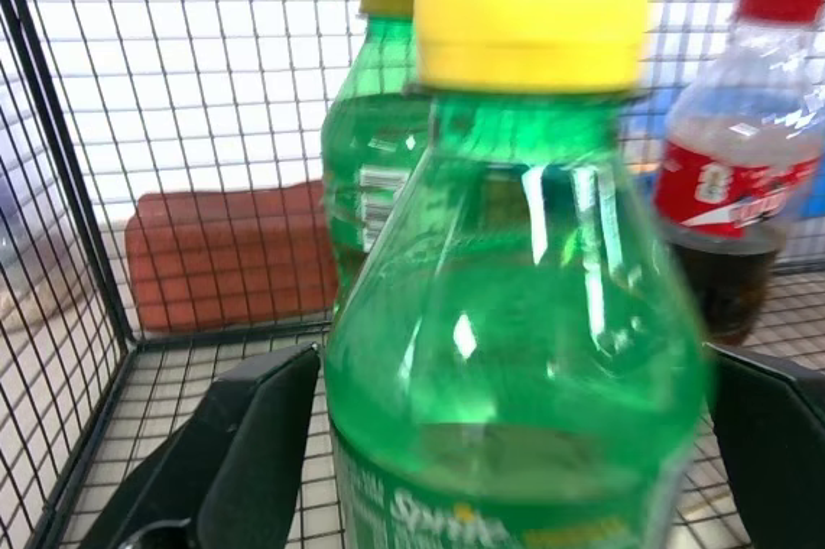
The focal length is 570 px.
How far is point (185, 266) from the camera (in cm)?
27.2
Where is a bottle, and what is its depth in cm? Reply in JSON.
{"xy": [746, 126], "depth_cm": 21.0}
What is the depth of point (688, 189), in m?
0.225
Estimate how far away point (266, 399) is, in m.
0.078
